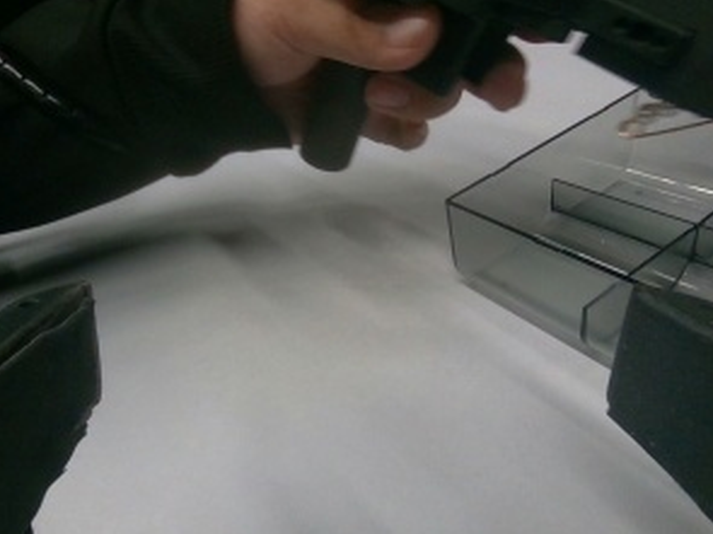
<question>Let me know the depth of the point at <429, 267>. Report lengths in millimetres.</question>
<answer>255 mm</answer>
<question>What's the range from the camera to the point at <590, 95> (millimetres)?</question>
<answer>358 mm</answer>
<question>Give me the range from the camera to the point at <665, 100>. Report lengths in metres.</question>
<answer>0.141 m</answer>
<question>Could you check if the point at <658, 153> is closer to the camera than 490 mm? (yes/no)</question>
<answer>yes</answer>
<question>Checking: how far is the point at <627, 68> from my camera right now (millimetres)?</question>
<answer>142 mm</answer>
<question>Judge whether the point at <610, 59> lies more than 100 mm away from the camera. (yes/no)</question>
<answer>yes</answer>
